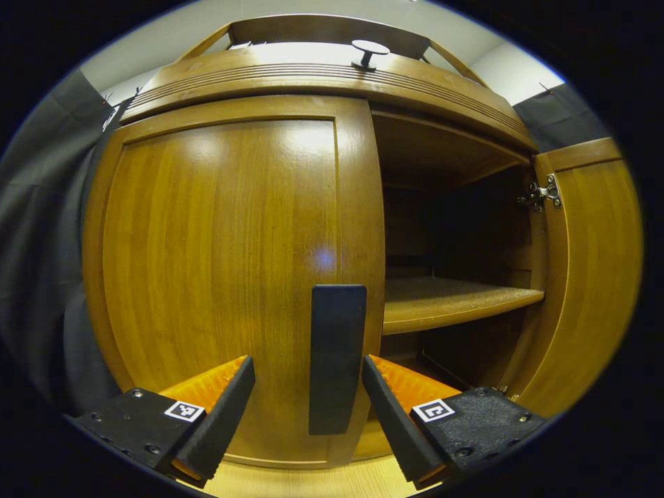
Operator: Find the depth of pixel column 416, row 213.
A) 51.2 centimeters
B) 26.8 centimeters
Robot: A)
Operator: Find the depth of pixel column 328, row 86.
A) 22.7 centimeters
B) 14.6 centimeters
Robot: B)
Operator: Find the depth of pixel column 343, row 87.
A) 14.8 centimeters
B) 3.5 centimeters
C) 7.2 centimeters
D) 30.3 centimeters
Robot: A)
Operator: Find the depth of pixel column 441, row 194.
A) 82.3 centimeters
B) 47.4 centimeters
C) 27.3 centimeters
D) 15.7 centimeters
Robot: B)
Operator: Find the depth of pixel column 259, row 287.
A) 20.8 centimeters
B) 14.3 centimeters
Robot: B)
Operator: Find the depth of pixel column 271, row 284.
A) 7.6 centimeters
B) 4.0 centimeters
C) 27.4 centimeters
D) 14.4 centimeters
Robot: D)
